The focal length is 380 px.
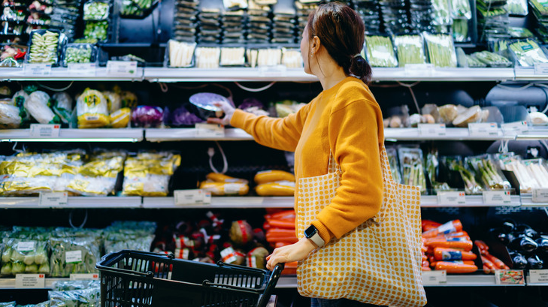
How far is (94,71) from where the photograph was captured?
2.25 m

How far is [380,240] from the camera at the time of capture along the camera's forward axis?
127 centimetres

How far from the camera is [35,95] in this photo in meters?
2.37

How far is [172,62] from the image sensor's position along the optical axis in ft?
7.90

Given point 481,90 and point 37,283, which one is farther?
point 481,90

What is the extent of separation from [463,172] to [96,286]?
2.39m

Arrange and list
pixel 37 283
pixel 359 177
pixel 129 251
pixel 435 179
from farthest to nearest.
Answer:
1. pixel 435 179
2. pixel 37 283
3. pixel 129 251
4. pixel 359 177

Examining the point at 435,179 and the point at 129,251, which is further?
the point at 435,179

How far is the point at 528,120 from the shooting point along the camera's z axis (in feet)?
8.18

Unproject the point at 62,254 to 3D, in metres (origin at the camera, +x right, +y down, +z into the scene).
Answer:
(-1.27, 0.61, 2.26)

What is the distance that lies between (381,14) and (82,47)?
210 centimetres

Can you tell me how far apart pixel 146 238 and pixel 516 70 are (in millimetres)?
2546

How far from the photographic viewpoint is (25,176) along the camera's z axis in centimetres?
230

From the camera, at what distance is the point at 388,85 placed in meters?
2.88

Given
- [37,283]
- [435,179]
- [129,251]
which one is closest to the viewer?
[129,251]

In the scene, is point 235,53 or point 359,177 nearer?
point 359,177

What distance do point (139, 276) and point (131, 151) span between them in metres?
1.79

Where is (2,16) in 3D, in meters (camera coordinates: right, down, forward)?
(-1.86, -0.94, 2.61)

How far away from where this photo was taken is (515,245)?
2.39 metres

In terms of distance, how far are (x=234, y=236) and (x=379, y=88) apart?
5.22ft

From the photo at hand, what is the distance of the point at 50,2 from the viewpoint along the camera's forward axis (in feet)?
8.89

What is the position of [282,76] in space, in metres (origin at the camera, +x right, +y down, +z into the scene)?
(0.05, -0.46, 2.29)

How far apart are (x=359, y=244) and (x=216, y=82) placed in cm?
192
